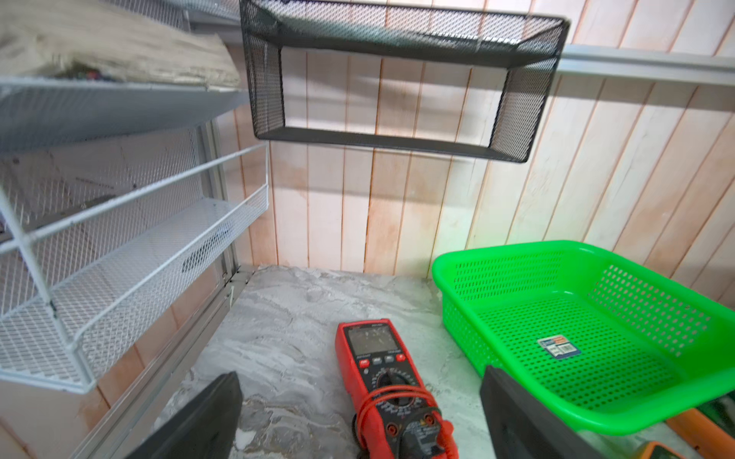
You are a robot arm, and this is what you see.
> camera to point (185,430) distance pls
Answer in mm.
About 66 millimeters.
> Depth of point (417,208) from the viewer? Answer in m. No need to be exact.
About 0.49 meters.
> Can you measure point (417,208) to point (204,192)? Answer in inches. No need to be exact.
About 15 inches.
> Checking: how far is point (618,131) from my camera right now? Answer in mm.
About 425 millimeters.
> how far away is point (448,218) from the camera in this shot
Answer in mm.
About 495 millimeters.
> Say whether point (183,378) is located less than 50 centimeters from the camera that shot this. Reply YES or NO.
YES.
